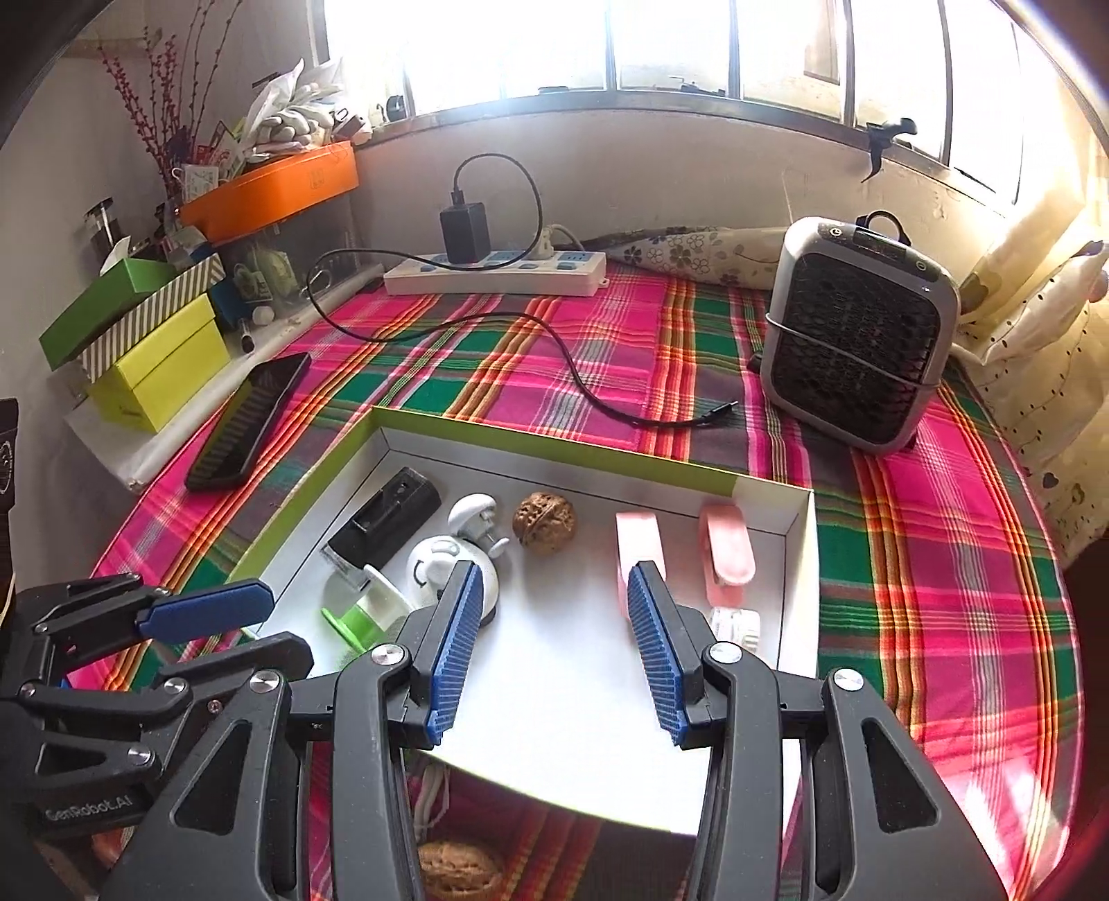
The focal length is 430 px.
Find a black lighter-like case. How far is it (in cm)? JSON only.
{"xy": [384, 520], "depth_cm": 19.3}
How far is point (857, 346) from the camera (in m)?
0.192
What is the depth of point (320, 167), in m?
0.388
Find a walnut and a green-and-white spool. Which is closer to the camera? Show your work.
Walnut: at (543, 522), depth ≈ 18.5 cm
Green-and-white spool: at (360, 613), depth ≈ 15.3 cm
Comparison: 15.3 < 18.5
Closer: green-and-white spool
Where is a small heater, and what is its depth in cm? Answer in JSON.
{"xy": [855, 333], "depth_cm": 18.9}
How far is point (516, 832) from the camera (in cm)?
11.3
